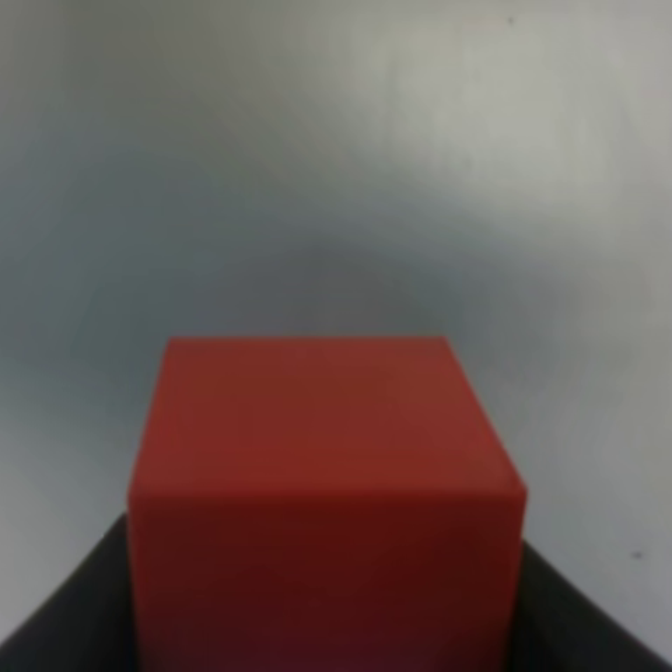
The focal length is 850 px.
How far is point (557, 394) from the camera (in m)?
0.17
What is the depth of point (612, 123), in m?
0.15
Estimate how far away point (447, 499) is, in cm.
8.7
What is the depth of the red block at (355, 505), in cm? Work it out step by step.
Physical size: about 4.1 cm
Opposite edges: (129, 505), (524, 505)
Apparent size = 524 - 129 = 395 px
Depth = focal length * physical size / apparent size = 850 * 4.1 / 395 = 8.8 cm
